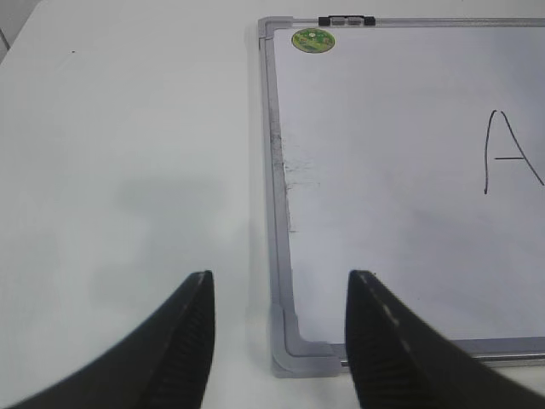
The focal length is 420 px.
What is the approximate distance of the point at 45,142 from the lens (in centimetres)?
41.3

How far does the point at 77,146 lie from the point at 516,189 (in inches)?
16.40

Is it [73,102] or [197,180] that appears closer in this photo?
[197,180]

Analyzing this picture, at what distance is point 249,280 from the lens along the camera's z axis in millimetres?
329

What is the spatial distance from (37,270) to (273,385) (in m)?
0.203

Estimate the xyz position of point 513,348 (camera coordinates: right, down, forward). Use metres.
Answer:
(0.171, 0.112, 0.300)

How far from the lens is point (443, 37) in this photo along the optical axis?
53.0 centimetres

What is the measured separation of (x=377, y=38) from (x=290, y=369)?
0.411m

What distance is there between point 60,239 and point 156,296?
3.88 inches

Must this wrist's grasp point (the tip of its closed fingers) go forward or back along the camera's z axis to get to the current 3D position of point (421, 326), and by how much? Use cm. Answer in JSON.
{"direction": "back", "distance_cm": 3.3}

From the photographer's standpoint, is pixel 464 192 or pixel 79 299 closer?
pixel 79 299

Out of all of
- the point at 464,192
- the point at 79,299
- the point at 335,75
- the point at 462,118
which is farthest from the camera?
the point at 335,75

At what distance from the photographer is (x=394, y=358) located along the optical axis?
0.079m

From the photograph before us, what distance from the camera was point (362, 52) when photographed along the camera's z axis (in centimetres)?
51.0

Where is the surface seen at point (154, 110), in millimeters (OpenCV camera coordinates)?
(-125, -85, 446)

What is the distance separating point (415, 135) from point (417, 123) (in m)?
0.018

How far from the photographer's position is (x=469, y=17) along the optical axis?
558 mm

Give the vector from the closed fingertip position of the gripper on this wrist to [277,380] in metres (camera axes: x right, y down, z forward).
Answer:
(0.000, 0.093, 0.165)

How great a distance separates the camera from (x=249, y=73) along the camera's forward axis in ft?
1.592

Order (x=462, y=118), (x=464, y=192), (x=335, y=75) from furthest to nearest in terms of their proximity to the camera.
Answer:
1. (x=335, y=75)
2. (x=462, y=118)
3. (x=464, y=192)

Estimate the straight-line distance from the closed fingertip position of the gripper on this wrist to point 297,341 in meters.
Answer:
0.194

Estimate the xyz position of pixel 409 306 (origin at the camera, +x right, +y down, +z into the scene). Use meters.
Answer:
(0.103, 0.087, 0.318)

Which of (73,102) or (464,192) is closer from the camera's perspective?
(464,192)

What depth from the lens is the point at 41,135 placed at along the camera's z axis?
419mm

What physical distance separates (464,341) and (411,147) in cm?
18.8

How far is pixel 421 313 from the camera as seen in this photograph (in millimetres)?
315

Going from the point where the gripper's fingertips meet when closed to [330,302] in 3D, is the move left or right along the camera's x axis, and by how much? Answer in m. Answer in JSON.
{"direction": "right", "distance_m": 0.041}
